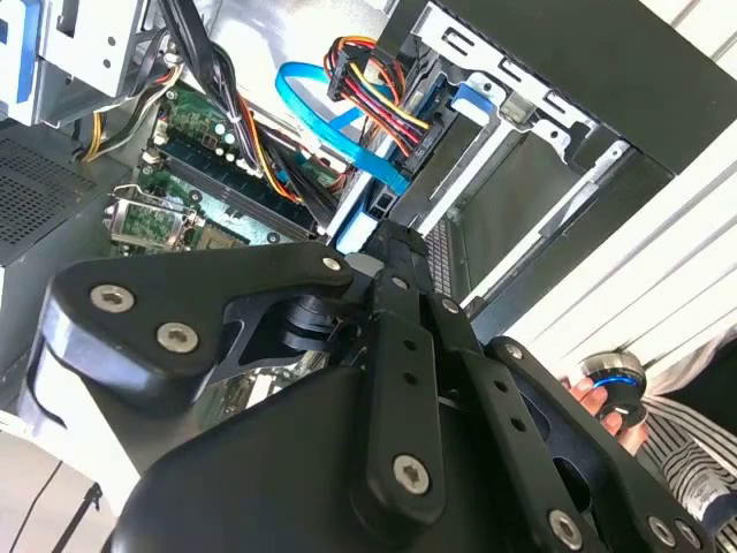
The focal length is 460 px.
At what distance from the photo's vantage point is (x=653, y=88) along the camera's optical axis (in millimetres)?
165

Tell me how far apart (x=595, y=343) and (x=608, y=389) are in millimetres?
46

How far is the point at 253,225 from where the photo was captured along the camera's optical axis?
403 millimetres

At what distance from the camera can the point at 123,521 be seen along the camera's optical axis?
53 mm

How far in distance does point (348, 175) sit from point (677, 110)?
18.3 centimetres

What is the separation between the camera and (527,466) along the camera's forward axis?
77mm

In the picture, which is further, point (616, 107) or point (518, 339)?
point (518, 339)

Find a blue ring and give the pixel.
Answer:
[628, 380]

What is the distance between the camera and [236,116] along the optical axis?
0.946ft

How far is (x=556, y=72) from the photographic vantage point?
166mm

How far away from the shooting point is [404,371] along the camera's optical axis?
0.282 ft

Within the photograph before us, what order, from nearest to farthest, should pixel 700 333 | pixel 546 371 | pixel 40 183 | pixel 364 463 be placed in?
pixel 364 463, pixel 546 371, pixel 40 183, pixel 700 333

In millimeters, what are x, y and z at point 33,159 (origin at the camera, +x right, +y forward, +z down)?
(-254, 344, -87)

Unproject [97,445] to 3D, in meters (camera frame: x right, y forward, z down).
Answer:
(-0.042, 0.070, 0.027)

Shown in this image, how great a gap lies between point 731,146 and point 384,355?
38.5 centimetres

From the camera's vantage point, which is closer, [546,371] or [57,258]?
[546,371]

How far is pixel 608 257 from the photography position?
403 mm

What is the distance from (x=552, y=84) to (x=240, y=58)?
25.5 cm
